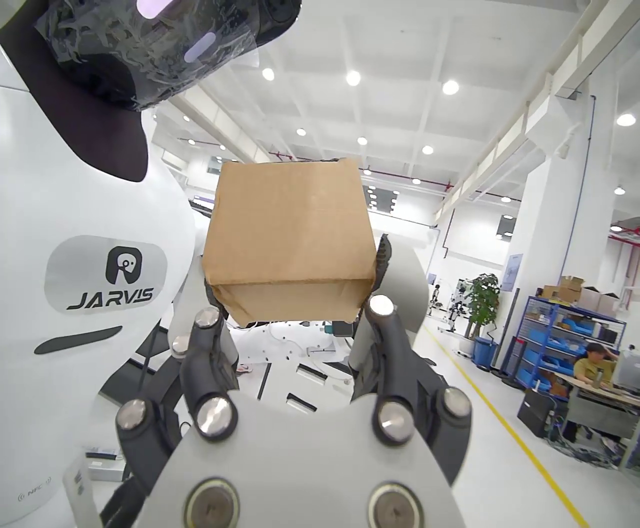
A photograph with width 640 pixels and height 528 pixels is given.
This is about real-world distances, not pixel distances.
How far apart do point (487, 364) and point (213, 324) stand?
5.711 metres

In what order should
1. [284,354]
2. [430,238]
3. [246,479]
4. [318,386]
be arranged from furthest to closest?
[430,238], [318,386], [284,354], [246,479]

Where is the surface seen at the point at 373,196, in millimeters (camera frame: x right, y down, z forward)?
(1914, -1796, 7119)

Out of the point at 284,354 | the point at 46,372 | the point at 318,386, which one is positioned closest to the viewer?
the point at 46,372

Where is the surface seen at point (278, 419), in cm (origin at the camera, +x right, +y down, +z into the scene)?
(-0.7, 3.9, 5.8)

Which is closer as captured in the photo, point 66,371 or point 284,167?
point 284,167

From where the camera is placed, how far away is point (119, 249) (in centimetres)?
19.4

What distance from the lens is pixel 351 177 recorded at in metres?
0.120

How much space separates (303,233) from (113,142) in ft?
0.745

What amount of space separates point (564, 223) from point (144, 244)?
5.762 meters

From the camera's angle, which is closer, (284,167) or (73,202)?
(284,167)

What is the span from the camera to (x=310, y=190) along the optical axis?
4.60 inches

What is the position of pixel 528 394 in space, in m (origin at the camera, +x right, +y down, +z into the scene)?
(2.821, 1.749, 2.840)

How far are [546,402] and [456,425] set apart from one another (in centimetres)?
406.7

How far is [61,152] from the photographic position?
16.7cm

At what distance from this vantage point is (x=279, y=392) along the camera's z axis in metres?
0.989

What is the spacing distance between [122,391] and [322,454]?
2237 mm

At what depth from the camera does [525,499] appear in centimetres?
153.7

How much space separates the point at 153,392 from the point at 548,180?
581.1 centimetres

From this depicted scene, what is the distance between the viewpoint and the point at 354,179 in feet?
0.391

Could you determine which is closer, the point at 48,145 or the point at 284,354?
the point at 48,145

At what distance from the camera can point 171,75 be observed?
21.9 centimetres

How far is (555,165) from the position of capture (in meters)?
3.816
